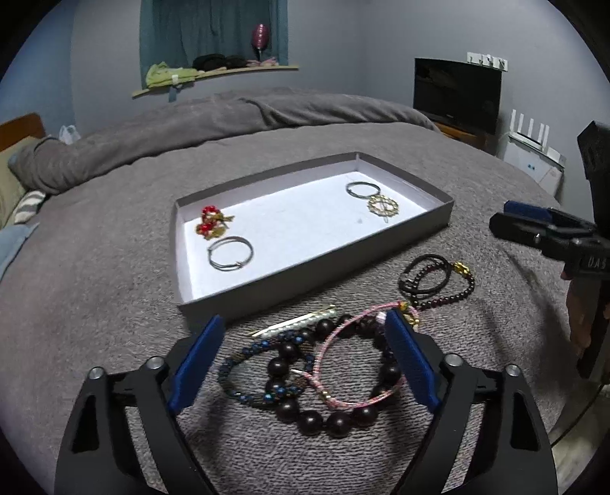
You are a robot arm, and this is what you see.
(1) Along the viewing direction, how far away is the shallow grey tray at x=317, y=262? [cm] No need to be exact. Answer in JSON.
Solution: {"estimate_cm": 17}
(2) Compare the pearl clip at x=294, y=323 with point x=429, y=221: which one is closer to the camera? Answer in JSON.
Solution: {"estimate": "pearl clip at x=294, y=323"}
(3) whats closer to the camera point x=416, y=148 or the dark screen at x=458, y=95
Answer in JSON.
Solution: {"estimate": "point x=416, y=148"}
(4) Distance from camera: which is greater, the red-and-gold brooch at x=212, y=222 or the wall shelf at x=214, y=72? Answer in JSON.
Solution: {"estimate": "wall shelf"}
(5) Between the dark screen at x=458, y=95 and the pearl clip at x=294, y=323, how far is it? [cm] No need to be exact. Answer in JSON.
Solution: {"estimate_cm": 172}
(6) Which of point x=242, y=276 and point x=300, y=306 is at the greater distance from the camera? Answer in JSON.
Solution: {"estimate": "point x=242, y=276"}
